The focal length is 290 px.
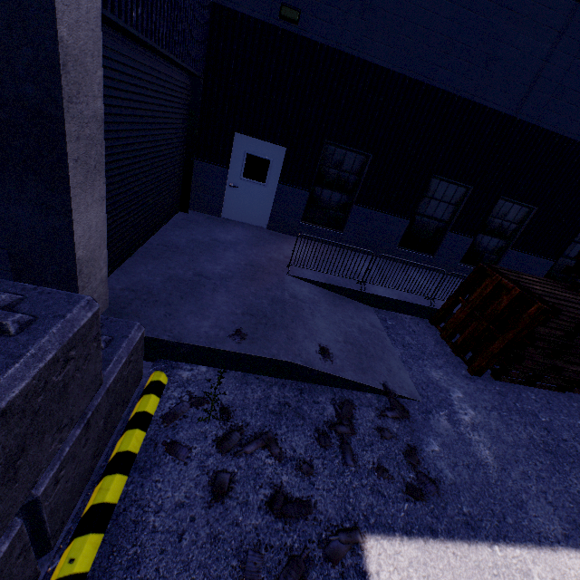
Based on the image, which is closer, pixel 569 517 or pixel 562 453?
pixel 569 517

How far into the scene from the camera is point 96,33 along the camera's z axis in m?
2.76

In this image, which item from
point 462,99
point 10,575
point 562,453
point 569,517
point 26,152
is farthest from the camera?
point 462,99

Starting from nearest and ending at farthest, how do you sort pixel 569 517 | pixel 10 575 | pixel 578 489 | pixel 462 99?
pixel 10 575 → pixel 569 517 → pixel 578 489 → pixel 462 99

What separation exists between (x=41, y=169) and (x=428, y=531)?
5.51m

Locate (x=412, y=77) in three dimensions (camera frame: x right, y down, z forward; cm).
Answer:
(325, -563, 768)

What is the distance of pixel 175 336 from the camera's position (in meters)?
4.19

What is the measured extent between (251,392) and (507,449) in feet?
13.7

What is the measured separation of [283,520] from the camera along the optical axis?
2934 millimetres

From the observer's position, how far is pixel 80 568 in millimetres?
2201

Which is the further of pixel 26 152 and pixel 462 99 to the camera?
pixel 462 99

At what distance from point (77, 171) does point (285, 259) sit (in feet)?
17.2

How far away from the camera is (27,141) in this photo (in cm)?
266

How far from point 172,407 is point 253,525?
5.30ft

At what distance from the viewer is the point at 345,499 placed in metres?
3.27

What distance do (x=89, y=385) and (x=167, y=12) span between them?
564cm

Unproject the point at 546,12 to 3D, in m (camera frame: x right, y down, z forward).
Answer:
(6.34, -6.86, 7.16)

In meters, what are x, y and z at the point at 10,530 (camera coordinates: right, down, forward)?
(-1.70, 1.46, 1.77)

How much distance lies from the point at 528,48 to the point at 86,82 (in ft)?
33.8

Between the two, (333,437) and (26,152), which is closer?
(26,152)

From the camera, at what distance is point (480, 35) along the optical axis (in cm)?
732

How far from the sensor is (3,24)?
2.27 metres

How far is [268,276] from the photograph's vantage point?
6633 mm
